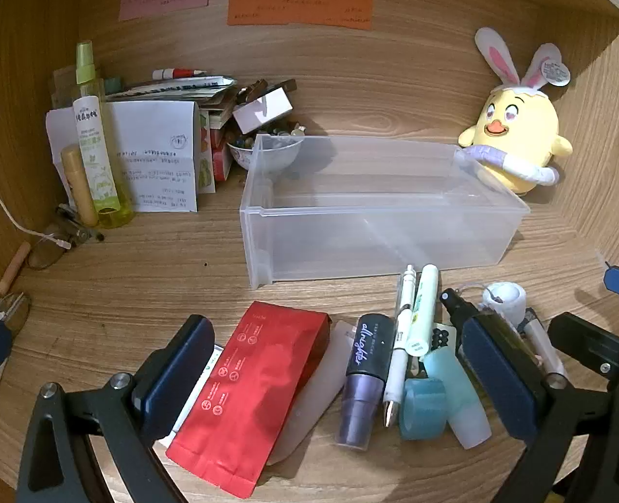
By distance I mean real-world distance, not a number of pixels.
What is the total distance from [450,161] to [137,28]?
0.501 metres

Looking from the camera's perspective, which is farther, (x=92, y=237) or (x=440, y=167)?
(x=440, y=167)

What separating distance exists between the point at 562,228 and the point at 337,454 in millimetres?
437

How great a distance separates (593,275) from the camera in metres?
0.254

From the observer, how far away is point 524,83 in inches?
12.94

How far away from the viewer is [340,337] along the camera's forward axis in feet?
0.704

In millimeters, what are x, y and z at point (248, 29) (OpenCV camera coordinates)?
(-95, -310, 332)

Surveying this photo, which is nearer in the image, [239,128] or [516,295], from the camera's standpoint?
[516,295]

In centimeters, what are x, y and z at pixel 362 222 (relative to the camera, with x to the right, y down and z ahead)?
(3.9, -2.1, 21.9)

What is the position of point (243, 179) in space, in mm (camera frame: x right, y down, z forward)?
(-92, -98, 401)

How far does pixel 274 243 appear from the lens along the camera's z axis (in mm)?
223

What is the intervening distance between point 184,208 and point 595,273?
53.5 centimetres

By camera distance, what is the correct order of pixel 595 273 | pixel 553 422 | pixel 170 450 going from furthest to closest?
pixel 595 273 → pixel 170 450 → pixel 553 422

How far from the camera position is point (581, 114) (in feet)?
0.919

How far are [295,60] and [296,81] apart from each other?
32mm

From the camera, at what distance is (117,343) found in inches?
7.73

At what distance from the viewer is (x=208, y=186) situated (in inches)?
14.48

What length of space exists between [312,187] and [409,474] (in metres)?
0.320

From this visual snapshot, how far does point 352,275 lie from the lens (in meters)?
0.260

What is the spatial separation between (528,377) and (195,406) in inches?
6.28

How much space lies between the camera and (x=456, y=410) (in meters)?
0.149

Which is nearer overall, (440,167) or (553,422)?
(553,422)

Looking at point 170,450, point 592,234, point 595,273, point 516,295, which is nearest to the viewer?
point 170,450
